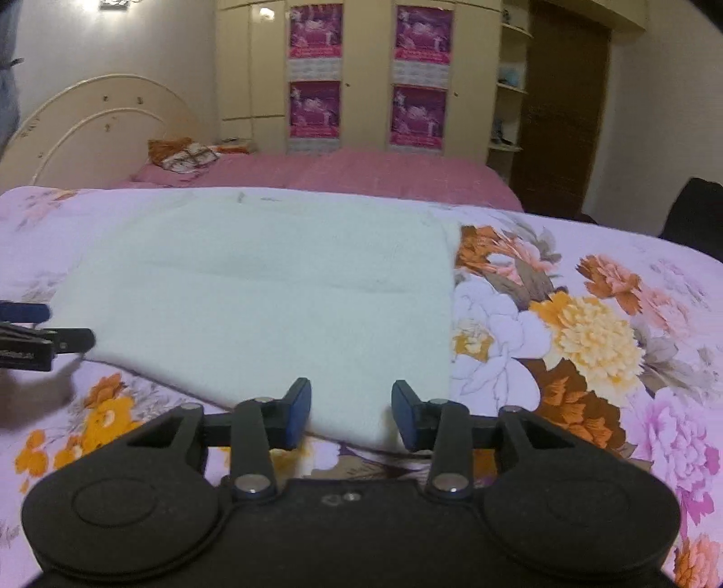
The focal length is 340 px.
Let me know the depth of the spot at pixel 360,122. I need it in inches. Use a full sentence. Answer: The z-distance from the camera to the spot at pixel 360,122 is 80.9 inches.
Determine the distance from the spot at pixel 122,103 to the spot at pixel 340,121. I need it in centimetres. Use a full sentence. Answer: The Euclidean distance from the spot at pixel 122,103 to the spot at pixel 340,121 measures 143.3 centimetres.
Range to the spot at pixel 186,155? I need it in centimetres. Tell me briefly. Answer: The depth of the spot at pixel 186,155 is 153.6 centimetres.
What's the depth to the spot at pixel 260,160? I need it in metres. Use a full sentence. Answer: The spot at pixel 260,160 is at a depth of 1.710 metres.
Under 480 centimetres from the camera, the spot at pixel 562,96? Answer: yes
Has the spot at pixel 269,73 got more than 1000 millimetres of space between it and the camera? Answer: yes
